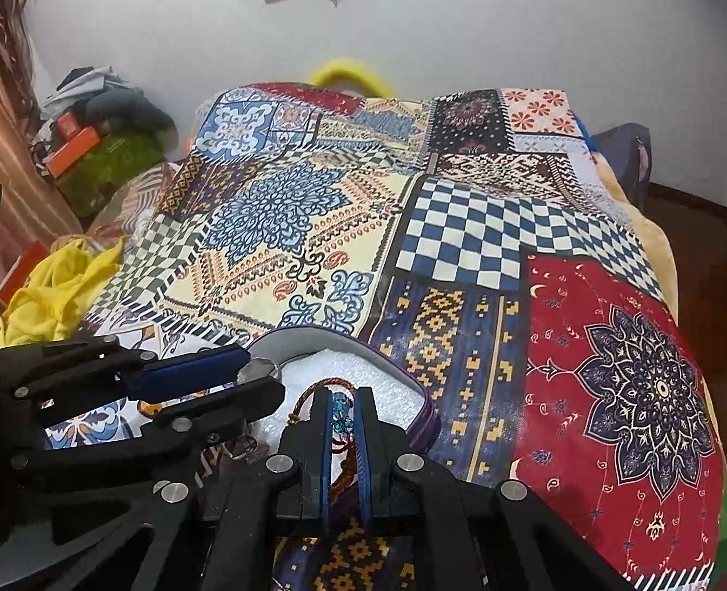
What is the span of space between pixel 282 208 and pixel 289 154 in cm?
24.6

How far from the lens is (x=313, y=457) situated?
78 mm

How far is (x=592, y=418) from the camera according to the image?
0.422 ft

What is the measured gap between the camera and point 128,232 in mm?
764

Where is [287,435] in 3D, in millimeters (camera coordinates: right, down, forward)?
(-22, 40, 89)

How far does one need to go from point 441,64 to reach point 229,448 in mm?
1330

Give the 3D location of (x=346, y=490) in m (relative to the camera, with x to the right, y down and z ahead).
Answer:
(-0.005, 0.074, 0.113)

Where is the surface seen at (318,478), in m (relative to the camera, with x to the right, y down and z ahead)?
(-0.010, 0.044, 0.071)

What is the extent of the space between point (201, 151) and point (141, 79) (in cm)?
133.4

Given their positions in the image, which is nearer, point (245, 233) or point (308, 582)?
point (308, 582)

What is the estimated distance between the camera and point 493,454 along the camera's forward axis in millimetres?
134

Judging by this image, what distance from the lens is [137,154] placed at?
4.167 ft

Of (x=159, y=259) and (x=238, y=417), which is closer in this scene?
(x=238, y=417)

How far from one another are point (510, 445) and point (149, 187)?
3.665ft

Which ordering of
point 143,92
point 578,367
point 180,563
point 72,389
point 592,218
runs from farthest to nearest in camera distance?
point 143,92
point 592,218
point 578,367
point 72,389
point 180,563

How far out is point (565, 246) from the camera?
224 mm

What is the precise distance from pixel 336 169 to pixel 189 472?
0.899 ft

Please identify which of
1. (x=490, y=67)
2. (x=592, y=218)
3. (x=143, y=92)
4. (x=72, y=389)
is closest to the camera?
(x=72, y=389)

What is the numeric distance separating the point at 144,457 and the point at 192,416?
26mm

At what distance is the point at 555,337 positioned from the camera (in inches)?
6.42

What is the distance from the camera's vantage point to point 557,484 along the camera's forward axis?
4.49 inches

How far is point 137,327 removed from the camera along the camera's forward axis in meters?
0.217

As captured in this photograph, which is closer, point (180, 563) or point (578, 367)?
point (180, 563)
